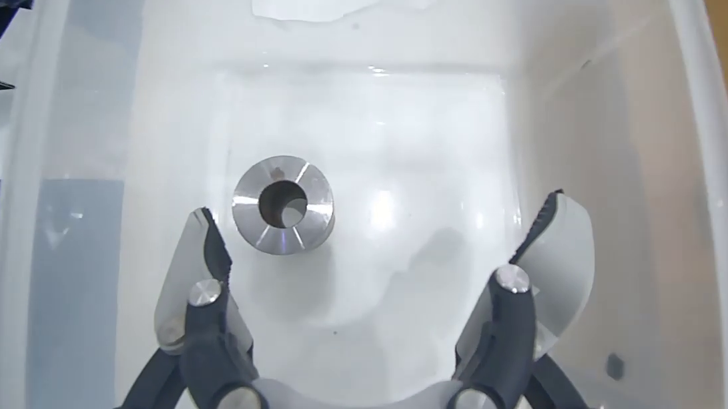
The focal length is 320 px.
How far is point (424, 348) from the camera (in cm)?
16.5
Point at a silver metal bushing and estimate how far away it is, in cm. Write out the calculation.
Location: (283, 211)
Edges: (232, 210), (332, 200)
Apparent span = √((332 − 232)² + (210 − 200)²) = 100 px
Physical span ≈ 3.7 cm
Depth = focal length × physical span ÷ apparent span = 320 × 3.7 ÷ 100 = 11.8 cm
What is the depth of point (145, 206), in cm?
16.4
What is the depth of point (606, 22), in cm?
11.9
